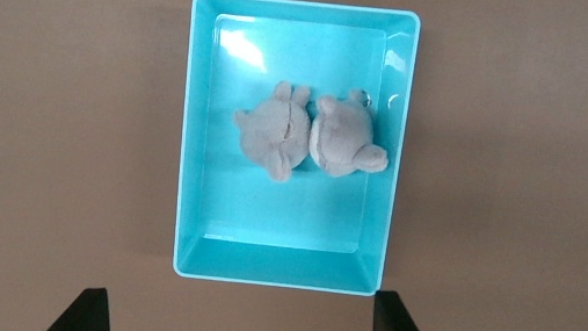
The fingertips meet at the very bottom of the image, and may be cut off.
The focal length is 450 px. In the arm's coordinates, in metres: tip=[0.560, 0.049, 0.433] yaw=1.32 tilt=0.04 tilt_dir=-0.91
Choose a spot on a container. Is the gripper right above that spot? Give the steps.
Container: at (195, 130)
Where the gripper would land: (268, 163)
Error right in the image ≈ -0.088 m
Error up in the image ≈ 0.037 m
Image right, in the arm's axes = (cos(yaw), sin(yaw)) = (cos(1.32), sin(1.32)) = (0.248, 0.969)
Image up, in the arm's axes = (-sin(yaw), cos(yaw)) = (-0.969, 0.248)
Move = error right * image right + error up * image up = -0.088 * (0.248, 0.969) + 0.037 * (-0.969, 0.248) = (-0.058, -0.076) m
New position = tip + move = (0.560, 0.049) + (-0.058, -0.076) = (0.502, -0.027) m
Length of the move = sqrt((-0.058)^2 + (-0.076)^2) = 0.096 m
Lined up (within 0.02 m)? 0.096 >= 0.02, so no
